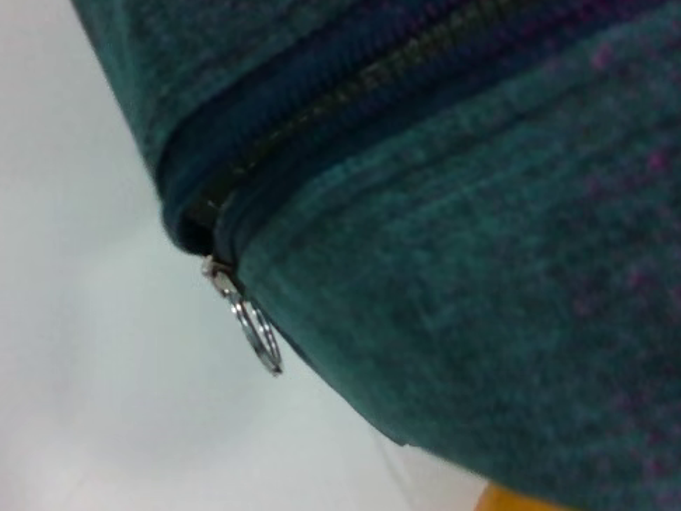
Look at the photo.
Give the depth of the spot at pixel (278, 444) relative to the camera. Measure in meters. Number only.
0.25
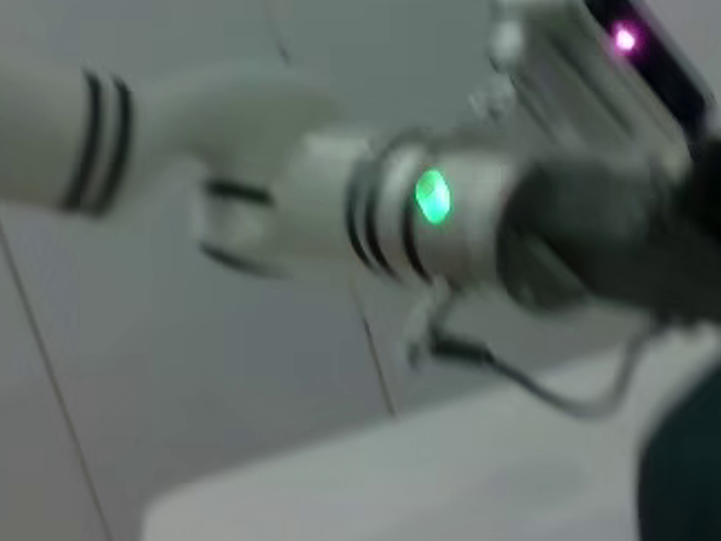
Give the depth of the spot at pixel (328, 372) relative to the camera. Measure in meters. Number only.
1.43
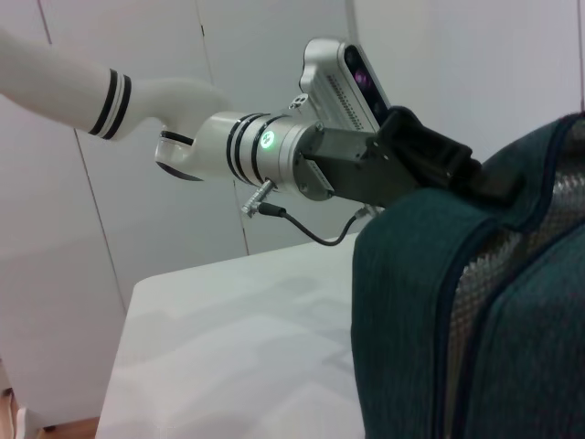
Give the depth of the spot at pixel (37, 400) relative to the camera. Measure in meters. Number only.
1.41
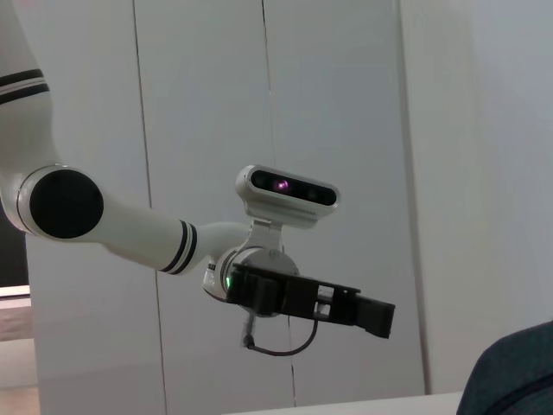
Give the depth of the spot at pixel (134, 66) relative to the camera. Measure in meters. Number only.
1.28
